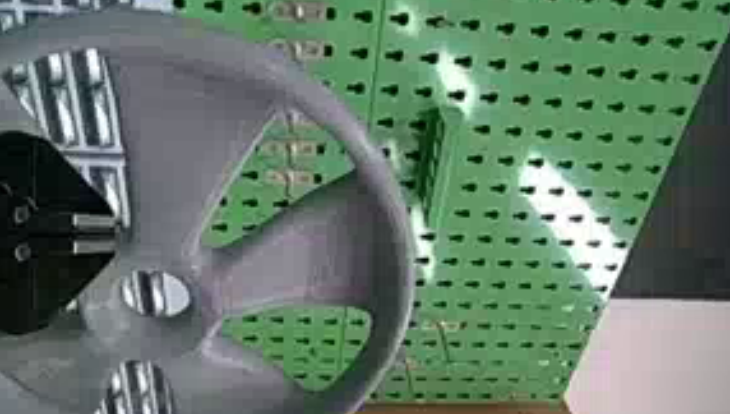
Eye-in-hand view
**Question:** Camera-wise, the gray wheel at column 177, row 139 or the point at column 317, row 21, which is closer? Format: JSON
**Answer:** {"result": "gray wheel at column 177, row 139"}

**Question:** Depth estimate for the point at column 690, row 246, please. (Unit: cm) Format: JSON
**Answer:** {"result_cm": 110.7}

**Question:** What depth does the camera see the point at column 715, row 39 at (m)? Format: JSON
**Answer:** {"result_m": 0.819}

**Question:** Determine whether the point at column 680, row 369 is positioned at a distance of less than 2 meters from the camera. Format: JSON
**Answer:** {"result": true}

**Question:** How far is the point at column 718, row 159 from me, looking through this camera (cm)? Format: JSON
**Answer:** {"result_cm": 100.7}

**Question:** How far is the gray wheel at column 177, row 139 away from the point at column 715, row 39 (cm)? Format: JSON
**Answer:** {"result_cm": 83.3}

